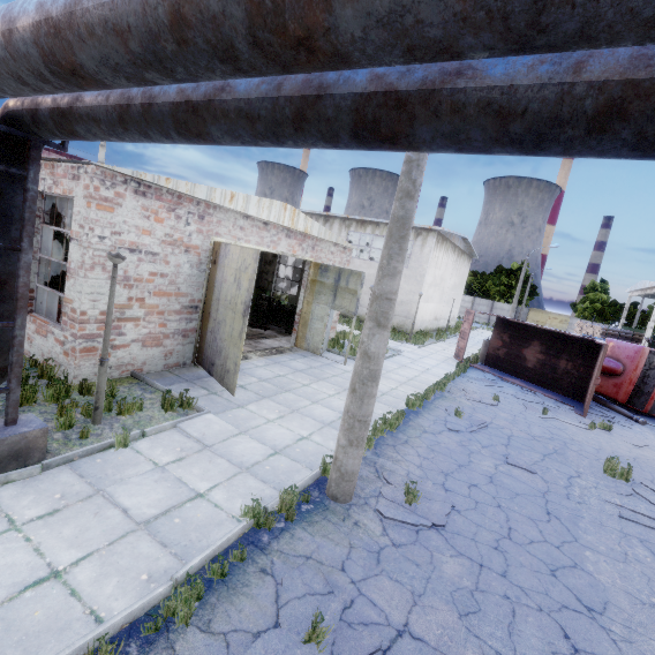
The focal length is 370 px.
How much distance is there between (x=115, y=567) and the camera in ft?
14.5

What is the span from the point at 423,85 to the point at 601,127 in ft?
3.16

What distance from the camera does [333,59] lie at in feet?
5.21

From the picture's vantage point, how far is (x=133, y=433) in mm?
7026

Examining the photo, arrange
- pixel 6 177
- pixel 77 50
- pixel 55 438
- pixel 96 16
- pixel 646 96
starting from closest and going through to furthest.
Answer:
pixel 646 96
pixel 96 16
pixel 77 50
pixel 6 177
pixel 55 438

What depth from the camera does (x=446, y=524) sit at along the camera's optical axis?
6.45 meters

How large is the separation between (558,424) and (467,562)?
9980 mm

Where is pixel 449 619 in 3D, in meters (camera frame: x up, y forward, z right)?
(-3.60, 4.61, 1.50)

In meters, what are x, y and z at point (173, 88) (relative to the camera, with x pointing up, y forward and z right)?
(2.10, 3.21, -1.35)

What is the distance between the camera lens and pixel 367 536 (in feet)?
18.9

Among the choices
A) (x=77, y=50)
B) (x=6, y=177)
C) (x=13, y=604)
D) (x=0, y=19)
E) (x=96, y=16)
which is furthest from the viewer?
(x=6, y=177)

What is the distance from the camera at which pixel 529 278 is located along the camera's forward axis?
5583 centimetres

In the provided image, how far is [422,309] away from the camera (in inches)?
1119

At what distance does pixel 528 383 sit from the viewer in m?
18.9

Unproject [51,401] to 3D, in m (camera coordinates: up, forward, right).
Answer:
(-1.53, 7.72, -5.69)

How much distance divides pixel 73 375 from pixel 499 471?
10.3 m

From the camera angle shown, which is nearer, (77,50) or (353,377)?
(77,50)

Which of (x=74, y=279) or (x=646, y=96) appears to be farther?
(x=74, y=279)

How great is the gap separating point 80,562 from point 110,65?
5.08 meters

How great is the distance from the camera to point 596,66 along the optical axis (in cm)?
172

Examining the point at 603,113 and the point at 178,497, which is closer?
the point at 603,113

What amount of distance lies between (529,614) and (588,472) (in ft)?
21.1

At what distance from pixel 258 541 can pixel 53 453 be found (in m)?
3.80
